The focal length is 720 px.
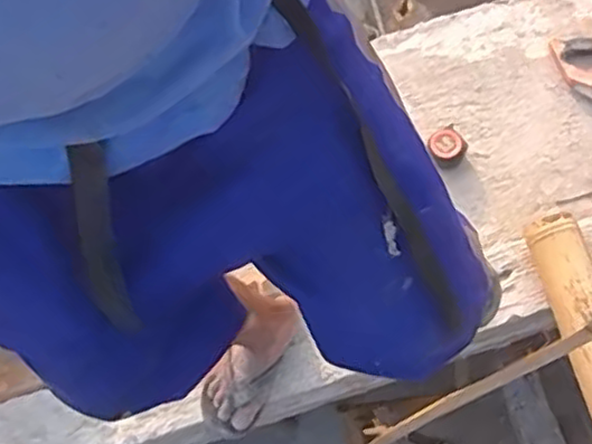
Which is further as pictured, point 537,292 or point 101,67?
point 537,292

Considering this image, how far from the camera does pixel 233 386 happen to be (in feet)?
3.718

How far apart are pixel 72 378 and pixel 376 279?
0.310 m

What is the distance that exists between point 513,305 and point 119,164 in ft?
2.615

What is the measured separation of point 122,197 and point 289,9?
17.7 centimetres

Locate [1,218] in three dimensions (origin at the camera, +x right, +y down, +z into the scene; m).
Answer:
(-0.204, -0.001, 0.571)

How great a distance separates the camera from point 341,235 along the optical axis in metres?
0.565

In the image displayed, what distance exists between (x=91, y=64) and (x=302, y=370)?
0.858 m

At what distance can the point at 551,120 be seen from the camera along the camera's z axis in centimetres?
129.4

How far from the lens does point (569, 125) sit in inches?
50.38

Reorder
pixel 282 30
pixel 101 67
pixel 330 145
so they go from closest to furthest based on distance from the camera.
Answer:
pixel 101 67, pixel 282 30, pixel 330 145

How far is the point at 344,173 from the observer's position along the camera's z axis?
530 mm

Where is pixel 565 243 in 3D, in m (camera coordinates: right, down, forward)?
(0.419, 0.032, 1.066)

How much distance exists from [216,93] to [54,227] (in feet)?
0.556

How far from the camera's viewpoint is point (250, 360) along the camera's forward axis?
3.688 feet

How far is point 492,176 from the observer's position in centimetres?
127.9

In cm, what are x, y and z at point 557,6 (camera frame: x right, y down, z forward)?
(51.8, -43.1, 137.2)

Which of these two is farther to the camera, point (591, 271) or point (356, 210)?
point (591, 271)

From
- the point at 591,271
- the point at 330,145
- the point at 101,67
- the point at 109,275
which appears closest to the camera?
the point at 101,67

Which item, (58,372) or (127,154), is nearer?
(127,154)

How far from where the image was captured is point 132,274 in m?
0.571

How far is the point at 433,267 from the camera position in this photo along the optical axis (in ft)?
1.879

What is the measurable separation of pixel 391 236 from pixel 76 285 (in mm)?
249
